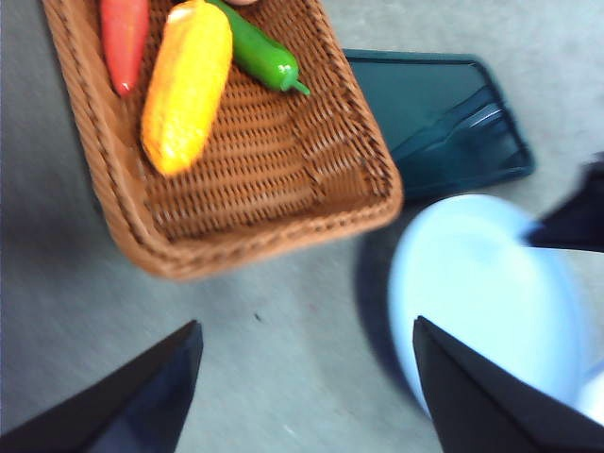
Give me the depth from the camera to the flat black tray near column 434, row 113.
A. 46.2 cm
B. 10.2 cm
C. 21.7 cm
A. 46.2 cm
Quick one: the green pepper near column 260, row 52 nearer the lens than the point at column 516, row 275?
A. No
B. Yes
B. Yes
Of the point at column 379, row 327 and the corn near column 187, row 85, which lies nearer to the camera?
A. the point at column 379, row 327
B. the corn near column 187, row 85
B. the corn near column 187, row 85
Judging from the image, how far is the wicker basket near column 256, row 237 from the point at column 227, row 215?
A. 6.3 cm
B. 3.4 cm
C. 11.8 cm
A. 6.3 cm
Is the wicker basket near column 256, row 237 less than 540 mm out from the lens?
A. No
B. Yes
B. Yes
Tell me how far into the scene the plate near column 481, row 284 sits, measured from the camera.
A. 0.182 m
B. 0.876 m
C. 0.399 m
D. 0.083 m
C. 0.399 m
